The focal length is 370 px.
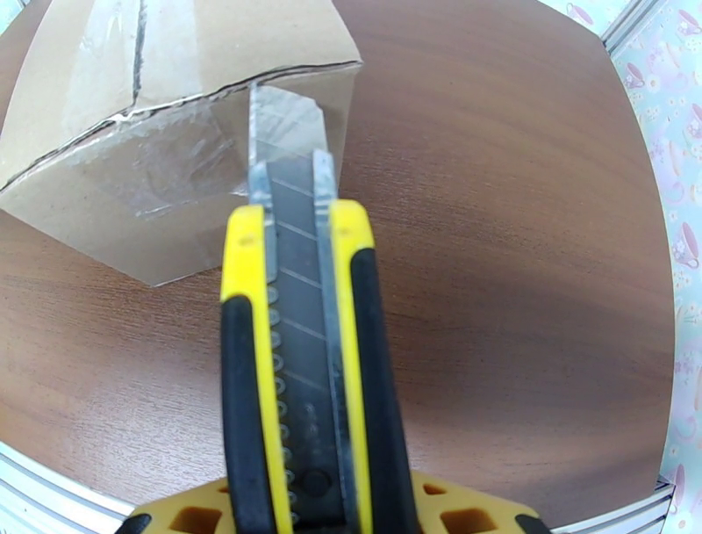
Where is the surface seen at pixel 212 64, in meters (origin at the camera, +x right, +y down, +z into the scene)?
(-0.037, -0.067, 0.087)

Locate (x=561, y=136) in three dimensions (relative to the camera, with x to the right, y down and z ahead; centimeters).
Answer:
(22.7, -16.0, 29.6)

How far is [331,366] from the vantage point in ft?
0.229

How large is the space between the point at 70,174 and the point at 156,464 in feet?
0.659

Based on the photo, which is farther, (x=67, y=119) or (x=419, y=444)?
(x=419, y=444)

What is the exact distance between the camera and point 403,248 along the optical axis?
0.831ft

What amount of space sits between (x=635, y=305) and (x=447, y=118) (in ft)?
0.854

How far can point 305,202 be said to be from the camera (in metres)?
0.079

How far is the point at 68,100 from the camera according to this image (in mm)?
80

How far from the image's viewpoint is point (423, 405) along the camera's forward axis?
0.774ft

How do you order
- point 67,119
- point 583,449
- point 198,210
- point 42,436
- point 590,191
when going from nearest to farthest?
point 67,119
point 198,210
point 42,436
point 583,449
point 590,191

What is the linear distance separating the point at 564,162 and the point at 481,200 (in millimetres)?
123

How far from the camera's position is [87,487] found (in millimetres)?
197

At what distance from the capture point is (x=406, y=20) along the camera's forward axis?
0.303 m

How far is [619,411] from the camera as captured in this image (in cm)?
25.2

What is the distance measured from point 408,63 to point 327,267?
306mm

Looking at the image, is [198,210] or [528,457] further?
[528,457]
